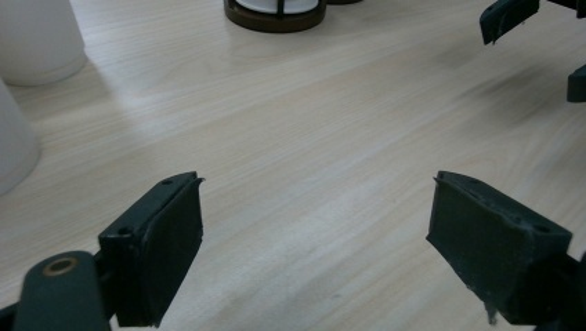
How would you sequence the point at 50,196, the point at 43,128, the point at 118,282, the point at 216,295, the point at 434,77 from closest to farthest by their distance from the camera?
1. the point at 118,282
2. the point at 216,295
3. the point at 50,196
4. the point at 43,128
5. the point at 434,77

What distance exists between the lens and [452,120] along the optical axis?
216 millimetres

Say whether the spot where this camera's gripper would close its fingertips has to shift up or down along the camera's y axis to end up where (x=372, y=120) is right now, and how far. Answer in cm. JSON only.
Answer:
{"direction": "up", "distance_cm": 3.9}

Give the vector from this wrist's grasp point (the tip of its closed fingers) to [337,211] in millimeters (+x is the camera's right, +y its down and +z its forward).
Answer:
(14, 17, 44)

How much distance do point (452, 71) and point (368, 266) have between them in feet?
0.69

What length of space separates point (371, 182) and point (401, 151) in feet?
0.12

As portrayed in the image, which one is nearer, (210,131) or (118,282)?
(118,282)

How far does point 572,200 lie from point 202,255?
0.685ft

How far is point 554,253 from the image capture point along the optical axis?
60 mm

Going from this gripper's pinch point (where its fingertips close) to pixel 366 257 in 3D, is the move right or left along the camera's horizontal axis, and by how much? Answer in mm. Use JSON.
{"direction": "right", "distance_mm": 25}

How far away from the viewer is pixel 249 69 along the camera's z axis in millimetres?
241

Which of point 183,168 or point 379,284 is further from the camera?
point 183,168

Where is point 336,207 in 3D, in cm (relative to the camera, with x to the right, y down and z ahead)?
(2.3, 2.2, 15.9)

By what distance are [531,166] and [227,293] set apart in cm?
19.9

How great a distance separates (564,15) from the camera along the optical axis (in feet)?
1.20

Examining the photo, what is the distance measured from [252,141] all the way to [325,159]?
0.05 meters

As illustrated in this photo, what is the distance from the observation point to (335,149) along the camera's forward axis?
0.19 meters

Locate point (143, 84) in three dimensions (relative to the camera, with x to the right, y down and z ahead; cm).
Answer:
(-11.0, -6.0, 21.9)

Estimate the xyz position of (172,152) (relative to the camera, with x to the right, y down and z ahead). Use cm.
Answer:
(-7.2, -0.8, 17.7)

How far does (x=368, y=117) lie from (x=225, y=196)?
11.4 centimetres

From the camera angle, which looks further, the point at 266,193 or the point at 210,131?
the point at 210,131

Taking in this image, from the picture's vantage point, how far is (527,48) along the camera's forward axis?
0.30 meters

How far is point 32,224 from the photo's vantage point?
14.1 centimetres

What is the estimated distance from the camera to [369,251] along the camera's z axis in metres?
0.14

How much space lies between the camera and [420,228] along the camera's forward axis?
6.07 inches

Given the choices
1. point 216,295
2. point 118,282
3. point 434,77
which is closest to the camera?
point 118,282

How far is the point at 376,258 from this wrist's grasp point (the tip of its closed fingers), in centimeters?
5.5
